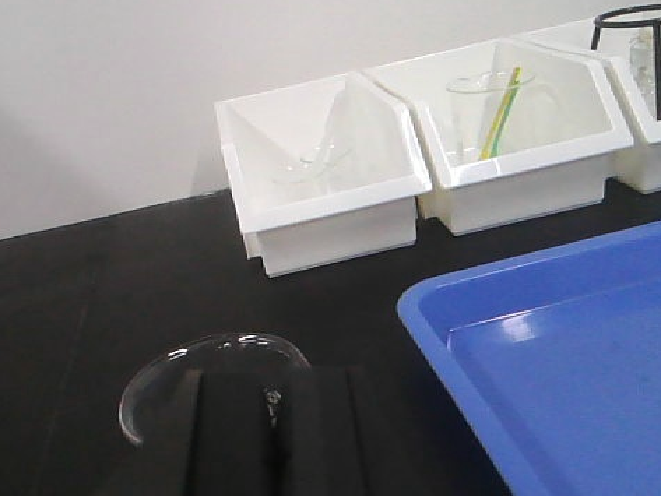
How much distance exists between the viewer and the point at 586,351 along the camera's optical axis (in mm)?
410

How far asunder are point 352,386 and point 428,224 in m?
0.505

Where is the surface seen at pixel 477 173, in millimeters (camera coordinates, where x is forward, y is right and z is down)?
(534, 111, -57)

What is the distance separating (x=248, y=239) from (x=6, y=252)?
0.320 metres

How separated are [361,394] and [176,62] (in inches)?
27.20

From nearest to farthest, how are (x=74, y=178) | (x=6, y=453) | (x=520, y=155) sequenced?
(x=6, y=453), (x=520, y=155), (x=74, y=178)

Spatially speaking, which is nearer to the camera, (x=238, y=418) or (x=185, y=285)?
(x=238, y=418)

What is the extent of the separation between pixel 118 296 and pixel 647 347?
40.2 centimetres

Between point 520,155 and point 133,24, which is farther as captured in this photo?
point 133,24

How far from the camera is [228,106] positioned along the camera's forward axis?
702 mm

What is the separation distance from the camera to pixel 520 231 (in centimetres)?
56.5

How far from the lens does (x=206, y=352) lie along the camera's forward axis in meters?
0.420

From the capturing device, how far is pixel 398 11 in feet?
2.484

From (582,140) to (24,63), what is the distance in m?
0.554

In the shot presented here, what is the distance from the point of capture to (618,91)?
560 millimetres

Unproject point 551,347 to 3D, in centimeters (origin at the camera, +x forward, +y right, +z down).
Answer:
(41.7, 12.9, 5.9)

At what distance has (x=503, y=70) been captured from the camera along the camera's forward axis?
2.321ft

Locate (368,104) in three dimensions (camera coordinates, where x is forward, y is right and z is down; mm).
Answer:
(630, 34, -132)

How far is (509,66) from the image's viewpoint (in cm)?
69.3

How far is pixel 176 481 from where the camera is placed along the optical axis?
0.081 m

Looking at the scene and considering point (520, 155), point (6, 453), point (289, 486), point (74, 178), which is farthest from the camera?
point (74, 178)

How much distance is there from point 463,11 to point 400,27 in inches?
2.81

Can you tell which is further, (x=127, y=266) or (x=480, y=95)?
(x=480, y=95)
